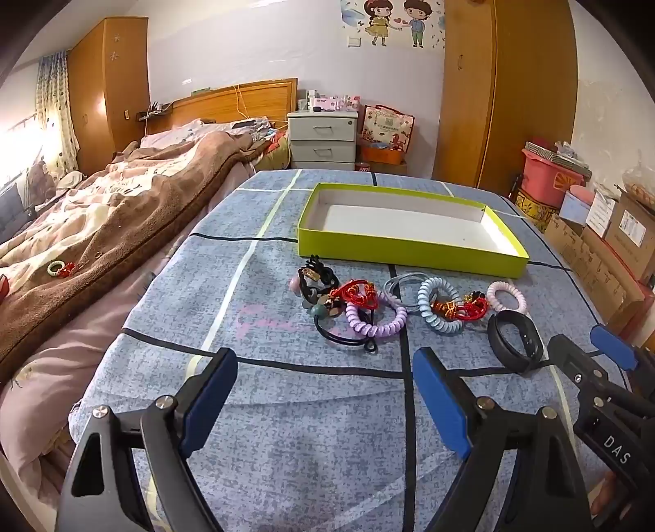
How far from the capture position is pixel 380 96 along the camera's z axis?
4.641 feet

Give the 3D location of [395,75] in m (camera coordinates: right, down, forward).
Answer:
(0.508, -1.465, 1.283)

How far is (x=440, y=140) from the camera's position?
1453mm

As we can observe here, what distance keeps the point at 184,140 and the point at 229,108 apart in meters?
0.446

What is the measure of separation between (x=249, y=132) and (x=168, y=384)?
5.124ft

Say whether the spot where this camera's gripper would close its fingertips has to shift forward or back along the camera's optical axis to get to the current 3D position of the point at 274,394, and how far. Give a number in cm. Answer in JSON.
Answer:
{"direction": "forward", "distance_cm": 2.3}

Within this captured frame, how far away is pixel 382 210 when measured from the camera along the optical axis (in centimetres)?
36.2

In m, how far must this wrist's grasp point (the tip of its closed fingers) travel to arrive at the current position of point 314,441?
0.063

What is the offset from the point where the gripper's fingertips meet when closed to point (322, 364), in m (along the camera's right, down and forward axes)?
(-0.001, 0.024, 0.043)

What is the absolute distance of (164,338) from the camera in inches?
7.23

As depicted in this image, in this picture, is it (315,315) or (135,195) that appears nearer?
(315,315)

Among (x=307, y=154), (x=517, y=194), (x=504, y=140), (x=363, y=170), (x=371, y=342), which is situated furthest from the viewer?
(x=363, y=170)

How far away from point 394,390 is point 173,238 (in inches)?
23.02

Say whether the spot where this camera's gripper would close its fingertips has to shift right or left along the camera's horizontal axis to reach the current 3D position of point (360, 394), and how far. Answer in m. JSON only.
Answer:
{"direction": "right", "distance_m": 0.025}

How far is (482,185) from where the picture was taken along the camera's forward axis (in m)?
0.987

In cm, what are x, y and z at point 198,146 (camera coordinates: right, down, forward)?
(-56.0, -60.7, 91.1)

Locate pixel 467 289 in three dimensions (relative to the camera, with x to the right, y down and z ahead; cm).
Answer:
(15.3, 0.9, 23.6)

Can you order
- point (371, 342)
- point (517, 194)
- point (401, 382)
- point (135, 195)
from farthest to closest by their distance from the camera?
point (517, 194) → point (135, 195) → point (371, 342) → point (401, 382)

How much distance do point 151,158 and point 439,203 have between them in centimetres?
157.4

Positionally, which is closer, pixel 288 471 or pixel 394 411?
pixel 288 471

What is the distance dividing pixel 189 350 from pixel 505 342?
262 millimetres

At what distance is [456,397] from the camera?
7.2cm

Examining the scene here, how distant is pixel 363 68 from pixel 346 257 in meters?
1.825

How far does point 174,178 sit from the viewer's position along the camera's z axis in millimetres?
686

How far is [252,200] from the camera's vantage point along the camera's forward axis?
0.390 meters

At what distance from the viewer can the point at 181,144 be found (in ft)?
3.857
